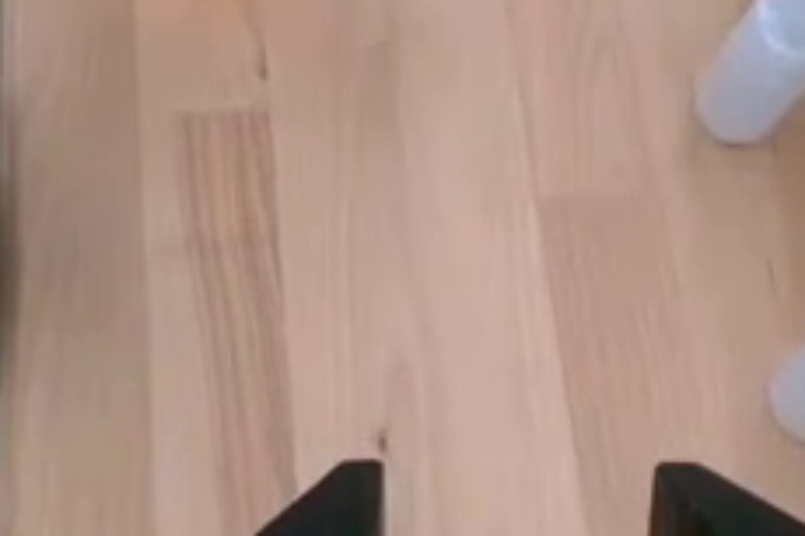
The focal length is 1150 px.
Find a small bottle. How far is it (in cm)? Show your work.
Position in the image: (785, 36)
Edges: (729, 35), (804, 92)
Apparent size = sqrt((804 - 729)^2 + (92 - 35)^2) = 94 px
Physical size: about 3.2 cm
Distance = focal length * physical size / apparent size = 1150 * 3.2 / 94 = 39.1 cm
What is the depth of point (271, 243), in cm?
40.2
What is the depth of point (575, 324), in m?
0.403
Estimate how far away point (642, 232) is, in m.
0.416
